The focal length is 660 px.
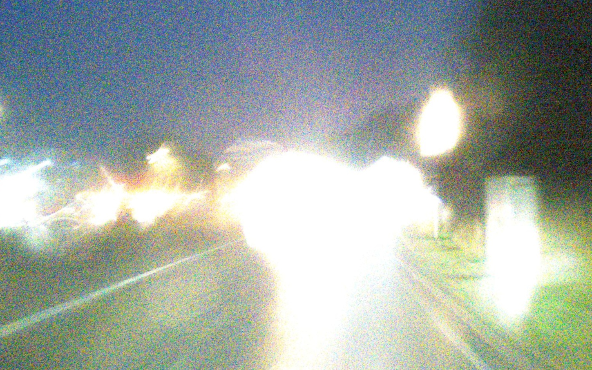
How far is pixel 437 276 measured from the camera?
447 inches

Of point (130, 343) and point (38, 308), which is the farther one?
point (38, 308)

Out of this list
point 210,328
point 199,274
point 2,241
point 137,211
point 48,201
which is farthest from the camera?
point 48,201

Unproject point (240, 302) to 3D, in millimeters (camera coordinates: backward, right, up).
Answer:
(-9071, -767, -1546)

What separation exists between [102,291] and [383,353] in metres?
5.21

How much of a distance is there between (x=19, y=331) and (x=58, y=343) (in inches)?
33.9

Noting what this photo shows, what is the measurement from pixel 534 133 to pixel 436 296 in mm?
6511

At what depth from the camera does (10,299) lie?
927 cm

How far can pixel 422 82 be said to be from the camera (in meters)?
20.9

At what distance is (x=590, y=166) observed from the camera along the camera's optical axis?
12.7 meters

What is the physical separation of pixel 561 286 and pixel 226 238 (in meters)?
13.4

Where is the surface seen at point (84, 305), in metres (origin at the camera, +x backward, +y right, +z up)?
(-8.65, -2.75, -1.50)

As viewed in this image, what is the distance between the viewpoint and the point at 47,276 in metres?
11.4

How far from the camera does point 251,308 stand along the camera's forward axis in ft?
28.8

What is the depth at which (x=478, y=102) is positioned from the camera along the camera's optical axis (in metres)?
20.6

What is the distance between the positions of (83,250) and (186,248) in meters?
2.82

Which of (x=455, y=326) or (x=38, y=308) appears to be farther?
(x=38, y=308)

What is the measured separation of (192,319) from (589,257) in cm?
646

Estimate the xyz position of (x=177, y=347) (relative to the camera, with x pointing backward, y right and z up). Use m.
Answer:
(-6.53, -1.17, -1.53)

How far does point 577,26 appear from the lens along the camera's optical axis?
50.5 ft

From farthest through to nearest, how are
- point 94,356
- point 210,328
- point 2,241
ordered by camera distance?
point 2,241
point 210,328
point 94,356

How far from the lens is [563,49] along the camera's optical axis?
1531 centimetres

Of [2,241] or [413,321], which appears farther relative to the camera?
[2,241]
